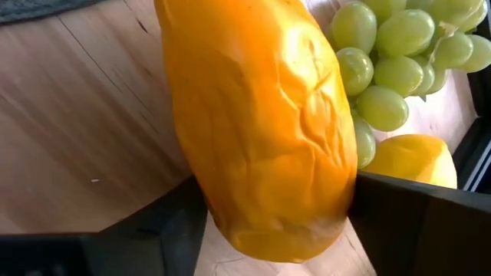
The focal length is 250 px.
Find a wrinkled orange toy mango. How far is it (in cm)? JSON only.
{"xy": [263, 122], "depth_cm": 6.4}
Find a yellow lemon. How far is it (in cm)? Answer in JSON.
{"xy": [413, 156], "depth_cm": 13.8}
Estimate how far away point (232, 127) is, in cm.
6.6
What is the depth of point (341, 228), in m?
0.087
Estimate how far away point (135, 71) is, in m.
0.093
